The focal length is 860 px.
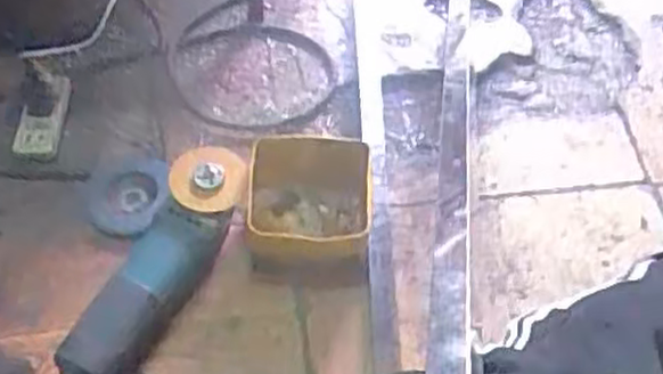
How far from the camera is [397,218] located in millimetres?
878

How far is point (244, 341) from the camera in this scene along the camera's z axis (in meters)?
0.800

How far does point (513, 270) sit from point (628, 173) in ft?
0.635

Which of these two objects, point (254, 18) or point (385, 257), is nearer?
point (385, 257)

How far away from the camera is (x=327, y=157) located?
33.77 inches

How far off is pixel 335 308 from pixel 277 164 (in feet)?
0.525

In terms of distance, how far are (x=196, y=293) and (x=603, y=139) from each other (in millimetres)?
492

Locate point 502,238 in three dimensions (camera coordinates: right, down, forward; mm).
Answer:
(177, 54, 885)

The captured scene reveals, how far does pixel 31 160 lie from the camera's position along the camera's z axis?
89.0 centimetres

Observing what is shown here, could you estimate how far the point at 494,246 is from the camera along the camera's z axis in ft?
2.885

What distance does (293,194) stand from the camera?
866 millimetres

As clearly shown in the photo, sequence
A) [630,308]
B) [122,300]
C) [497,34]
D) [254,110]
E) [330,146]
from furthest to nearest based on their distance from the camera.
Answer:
[497,34], [254,110], [330,146], [122,300], [630,308]

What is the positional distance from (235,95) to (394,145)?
18.5 cm

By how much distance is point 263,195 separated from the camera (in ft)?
2.848

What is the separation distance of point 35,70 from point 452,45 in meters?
0.487

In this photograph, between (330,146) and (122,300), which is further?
(330,146)

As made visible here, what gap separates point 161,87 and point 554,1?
1.662 ft

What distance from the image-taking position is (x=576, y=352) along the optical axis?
53.3cm

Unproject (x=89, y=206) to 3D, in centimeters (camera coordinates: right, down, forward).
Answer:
(-24.4, 2.1, 86.1)

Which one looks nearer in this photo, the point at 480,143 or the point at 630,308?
the point at 630,308

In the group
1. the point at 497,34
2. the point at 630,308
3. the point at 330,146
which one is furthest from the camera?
the point at 497,34

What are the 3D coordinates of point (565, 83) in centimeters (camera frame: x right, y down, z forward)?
(28.1, -12.3, 104.0)

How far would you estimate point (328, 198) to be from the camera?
33.98 inches
